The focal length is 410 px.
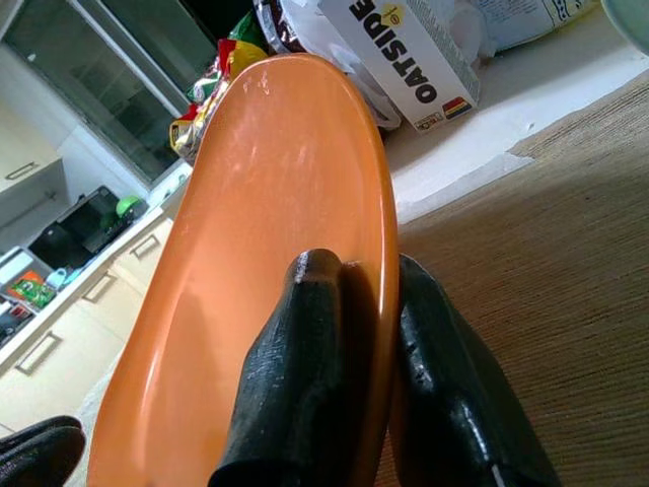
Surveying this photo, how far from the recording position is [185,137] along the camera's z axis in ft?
1.554

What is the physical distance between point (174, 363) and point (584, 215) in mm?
212

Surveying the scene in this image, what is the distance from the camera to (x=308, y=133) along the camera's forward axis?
0.152m

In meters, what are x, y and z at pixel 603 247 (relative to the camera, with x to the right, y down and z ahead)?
(0.082, 0.003, 0.120)

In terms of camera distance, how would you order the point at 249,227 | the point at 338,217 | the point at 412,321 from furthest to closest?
the point at 249,227 → the point at 338,217 → the point at 412,321

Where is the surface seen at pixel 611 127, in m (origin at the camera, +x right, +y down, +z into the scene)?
(0.112, -0.043, 0.159)

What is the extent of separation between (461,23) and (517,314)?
22.5cm

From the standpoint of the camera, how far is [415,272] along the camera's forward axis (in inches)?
3.15

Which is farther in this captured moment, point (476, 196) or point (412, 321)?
point (476, 196)

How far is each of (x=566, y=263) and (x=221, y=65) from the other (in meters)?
0.409

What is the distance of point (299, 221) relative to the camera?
0.498 feet

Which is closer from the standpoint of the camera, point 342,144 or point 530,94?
point 342,144

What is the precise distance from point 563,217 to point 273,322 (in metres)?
0.118

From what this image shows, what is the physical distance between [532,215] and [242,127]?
149mm

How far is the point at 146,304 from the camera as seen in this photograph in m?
0.274

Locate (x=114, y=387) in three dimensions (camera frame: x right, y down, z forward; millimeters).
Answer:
(-132, 93, 254)

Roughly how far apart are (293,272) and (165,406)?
0.600ft

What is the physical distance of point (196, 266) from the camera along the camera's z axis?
0.825 feet

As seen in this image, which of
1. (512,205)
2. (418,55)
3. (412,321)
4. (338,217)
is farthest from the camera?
(418,55)

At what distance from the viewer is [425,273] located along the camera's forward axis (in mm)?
83

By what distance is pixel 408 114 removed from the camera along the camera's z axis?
0.941ft

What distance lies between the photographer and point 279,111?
0.582 feet

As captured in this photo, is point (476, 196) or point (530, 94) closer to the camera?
point (476, 196)
